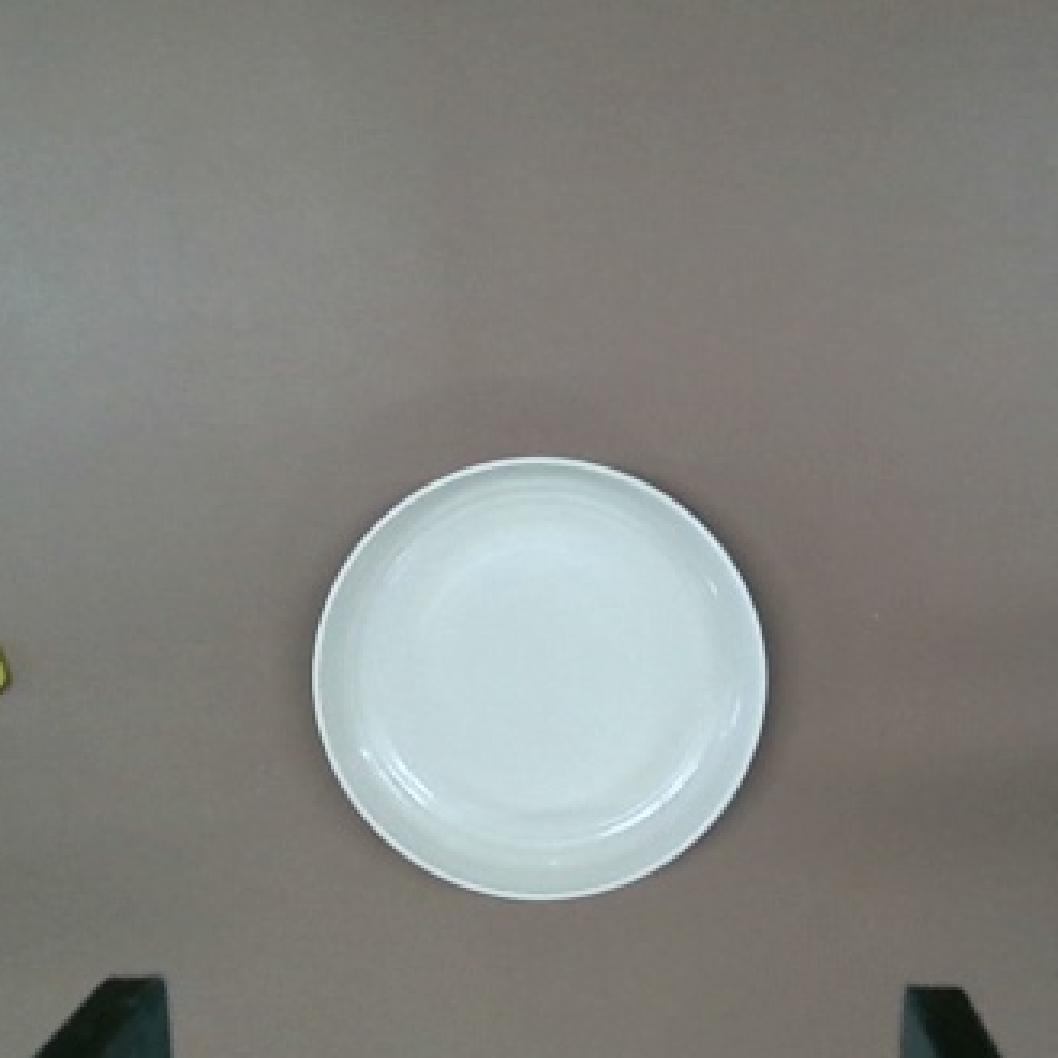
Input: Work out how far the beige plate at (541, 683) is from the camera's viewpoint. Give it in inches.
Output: 22.3 in.
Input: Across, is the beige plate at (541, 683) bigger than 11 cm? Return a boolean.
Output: True
